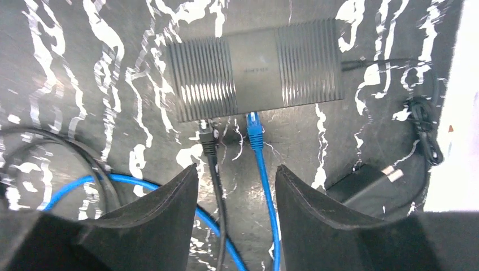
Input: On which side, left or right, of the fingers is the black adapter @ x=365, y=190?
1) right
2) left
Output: 1)
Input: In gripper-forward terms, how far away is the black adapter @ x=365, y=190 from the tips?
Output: 16 mm.
